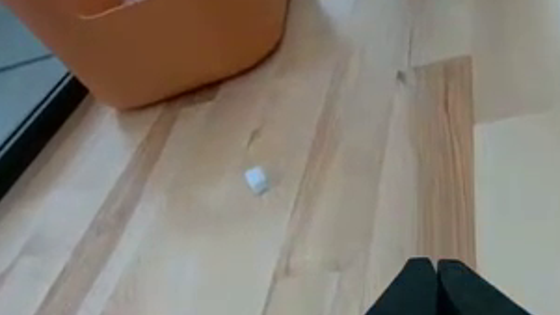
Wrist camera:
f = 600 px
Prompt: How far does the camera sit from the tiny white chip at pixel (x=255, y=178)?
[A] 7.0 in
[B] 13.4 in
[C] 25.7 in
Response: B

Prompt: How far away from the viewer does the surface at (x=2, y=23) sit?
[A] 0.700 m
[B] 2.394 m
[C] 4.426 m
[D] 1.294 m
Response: C

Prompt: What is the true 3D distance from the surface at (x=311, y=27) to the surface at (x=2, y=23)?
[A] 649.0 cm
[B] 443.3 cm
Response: B

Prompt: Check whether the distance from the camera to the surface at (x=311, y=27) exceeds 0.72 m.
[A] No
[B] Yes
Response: A

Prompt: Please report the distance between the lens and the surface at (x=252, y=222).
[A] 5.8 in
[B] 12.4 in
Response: B

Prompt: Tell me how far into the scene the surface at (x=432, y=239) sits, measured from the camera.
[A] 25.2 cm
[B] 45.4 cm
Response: A

